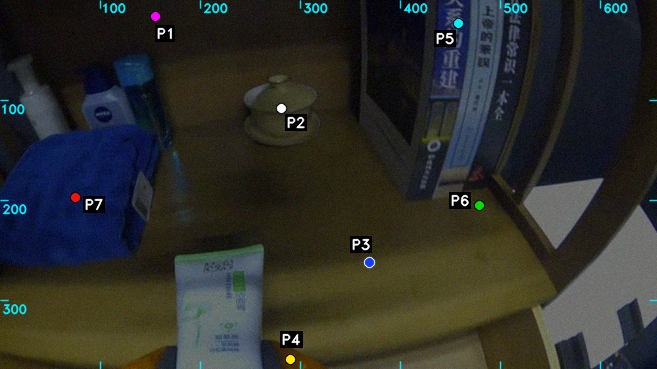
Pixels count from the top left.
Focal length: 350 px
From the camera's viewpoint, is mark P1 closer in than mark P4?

No.

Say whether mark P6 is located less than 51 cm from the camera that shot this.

Yes.

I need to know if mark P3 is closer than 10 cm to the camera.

No.

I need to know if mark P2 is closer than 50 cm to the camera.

Yes.

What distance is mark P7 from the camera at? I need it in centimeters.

I'd estimate 25.1 cm.

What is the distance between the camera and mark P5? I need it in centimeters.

That's 22.7 cm.

